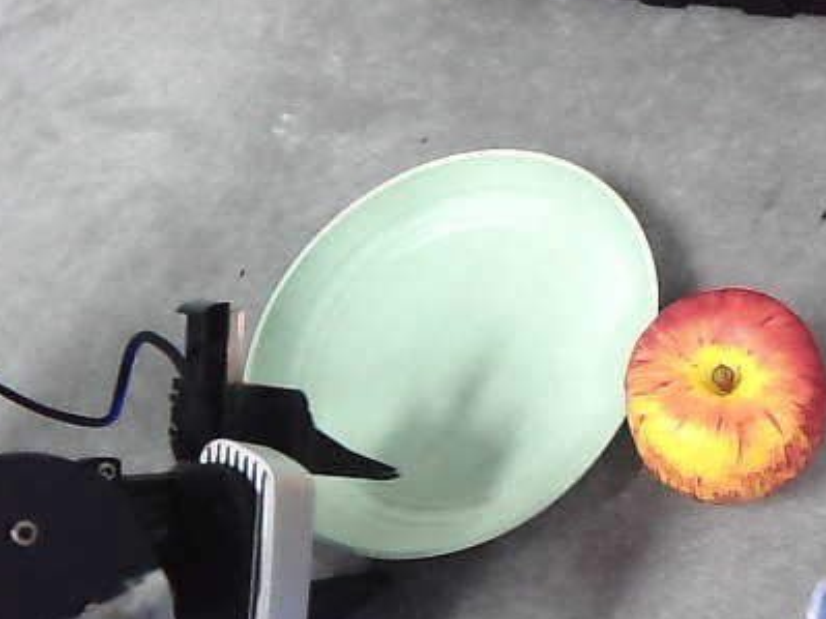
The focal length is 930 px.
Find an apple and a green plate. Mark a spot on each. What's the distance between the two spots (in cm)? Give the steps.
Apple: at (727, 394), depth ~ 30.2 cm
Green plate: at (456, 326), depth ~ 43.7 cm
Difference across the image ~ 10.1 cm
Depth difference = 43.7 - 30.2 = 13.5 cm
Distance = sqrt(difference across the image**2 + depth difference**2) = sqrt(10.1**2 + 13.5**2) = 16.9 cm
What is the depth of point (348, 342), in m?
0.459
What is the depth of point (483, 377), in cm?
41.9
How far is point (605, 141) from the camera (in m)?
0.448
